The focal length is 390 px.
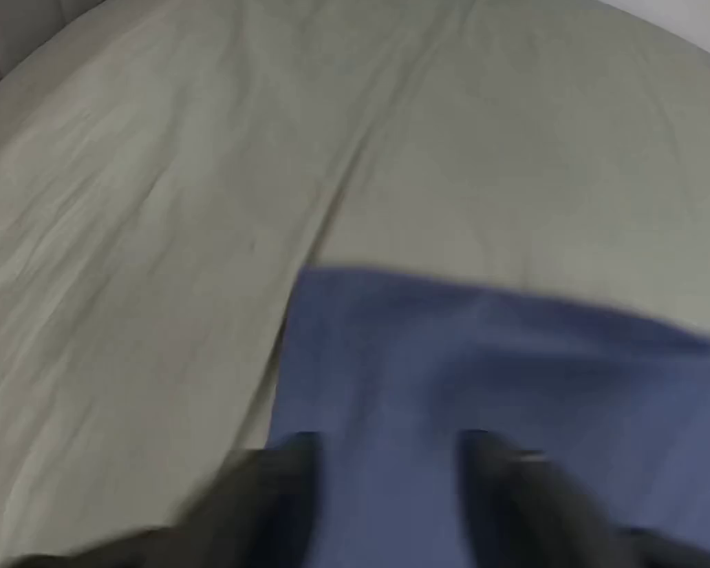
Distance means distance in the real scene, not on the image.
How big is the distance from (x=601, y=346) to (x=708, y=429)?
0.097 metres

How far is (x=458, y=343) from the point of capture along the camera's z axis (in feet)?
0.603

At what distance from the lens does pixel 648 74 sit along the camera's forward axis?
38.6 cm

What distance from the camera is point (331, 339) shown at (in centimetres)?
18.4

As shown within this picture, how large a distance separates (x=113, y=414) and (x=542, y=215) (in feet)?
0.889

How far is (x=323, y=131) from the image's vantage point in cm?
26.3

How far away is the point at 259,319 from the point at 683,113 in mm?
533

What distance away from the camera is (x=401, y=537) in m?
0.140

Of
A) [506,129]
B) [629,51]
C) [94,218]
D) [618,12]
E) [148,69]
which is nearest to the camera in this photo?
[94,218]

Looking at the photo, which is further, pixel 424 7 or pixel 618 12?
pixel 618 12

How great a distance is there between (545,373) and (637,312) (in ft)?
0.278

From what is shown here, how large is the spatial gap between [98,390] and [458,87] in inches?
13.44

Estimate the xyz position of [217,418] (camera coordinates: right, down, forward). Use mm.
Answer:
(-62, 61, 164)

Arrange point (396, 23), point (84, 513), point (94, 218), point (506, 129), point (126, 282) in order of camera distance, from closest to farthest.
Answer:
1. point (84, 513)
2. point (126, 282)
3. point (94, 218)
4. point (506, 129)
5. point (396, 23)

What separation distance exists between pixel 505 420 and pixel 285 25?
41.8cm

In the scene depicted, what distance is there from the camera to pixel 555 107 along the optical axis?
30.2 centimetres

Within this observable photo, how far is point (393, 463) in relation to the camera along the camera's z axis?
0.156 metres

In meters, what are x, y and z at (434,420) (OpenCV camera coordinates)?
(0.035, 0.061, 0.165)

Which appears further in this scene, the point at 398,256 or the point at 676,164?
the point at 676,164

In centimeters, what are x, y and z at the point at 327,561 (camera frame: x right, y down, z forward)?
(-1.3, 11.3, 13.5)

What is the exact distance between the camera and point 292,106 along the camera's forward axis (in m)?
0.277

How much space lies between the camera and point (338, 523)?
0.143 metres

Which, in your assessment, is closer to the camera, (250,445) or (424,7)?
(250,445)
